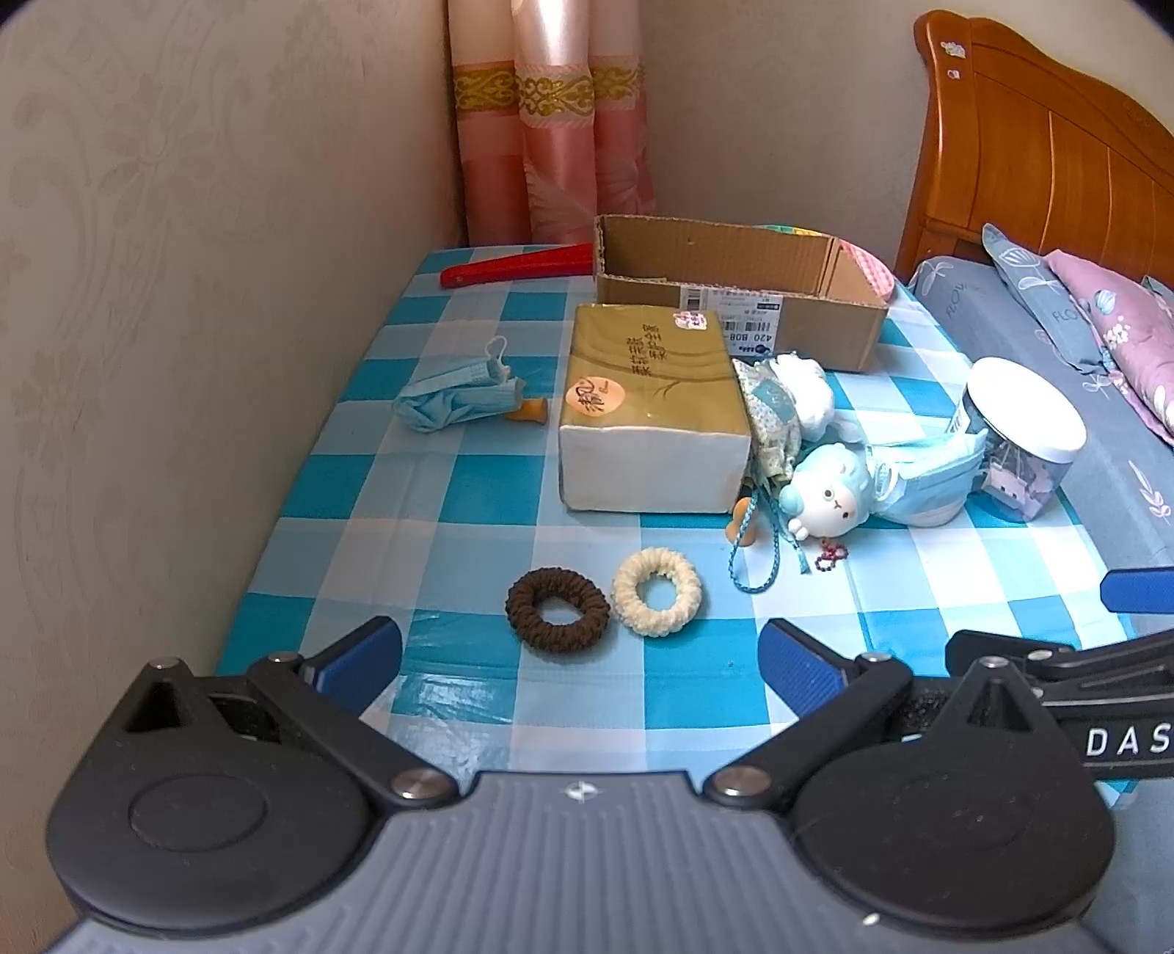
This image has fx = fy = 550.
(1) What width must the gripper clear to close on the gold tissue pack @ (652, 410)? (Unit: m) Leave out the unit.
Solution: 0.095
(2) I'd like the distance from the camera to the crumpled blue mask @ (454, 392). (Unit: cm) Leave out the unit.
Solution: 33.2
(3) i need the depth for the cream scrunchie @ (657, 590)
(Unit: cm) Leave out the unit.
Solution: 26.8
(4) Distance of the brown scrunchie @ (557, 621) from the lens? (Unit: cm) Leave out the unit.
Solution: 25.6
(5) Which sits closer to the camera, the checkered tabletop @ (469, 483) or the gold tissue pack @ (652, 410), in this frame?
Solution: gold tissue pack
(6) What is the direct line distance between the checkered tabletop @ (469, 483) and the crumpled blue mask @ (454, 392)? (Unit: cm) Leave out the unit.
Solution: 6.0
